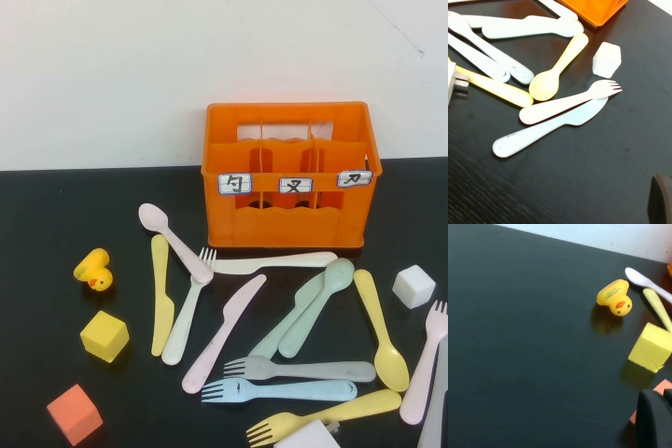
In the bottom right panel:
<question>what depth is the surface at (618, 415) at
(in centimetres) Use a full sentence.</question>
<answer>The z-distance from the camera to the surface at (618, 415) is 26.5 cm.</answer>
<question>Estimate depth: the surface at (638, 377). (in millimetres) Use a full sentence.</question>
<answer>The camera sees the surface at (638, 377) at a depth of 311 mm.</answer>
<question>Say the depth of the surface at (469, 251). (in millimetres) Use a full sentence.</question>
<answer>From where the picture was taken, the surface at (469, 251) is about 436 mm away.</answer>
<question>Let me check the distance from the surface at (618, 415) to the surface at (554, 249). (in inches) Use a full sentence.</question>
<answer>In the real scene, the surface at (618, 415) and the surface at (554, 249) are separated by 13.9 in, point to point.</answer>
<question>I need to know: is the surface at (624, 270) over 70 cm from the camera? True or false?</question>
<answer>False</answer>
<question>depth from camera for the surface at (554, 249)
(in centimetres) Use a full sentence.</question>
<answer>From the lens, the surface at (554, 249) is about 52.2 cm away.</answer>
